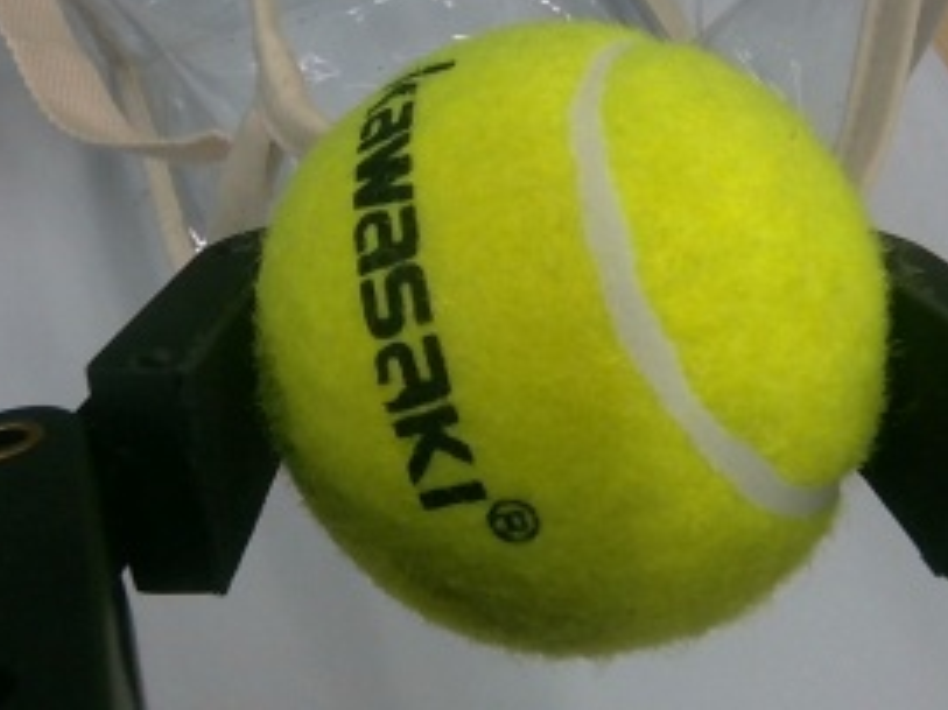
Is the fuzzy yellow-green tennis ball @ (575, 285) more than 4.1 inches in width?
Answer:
no
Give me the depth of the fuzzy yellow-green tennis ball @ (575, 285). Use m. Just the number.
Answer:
0.062
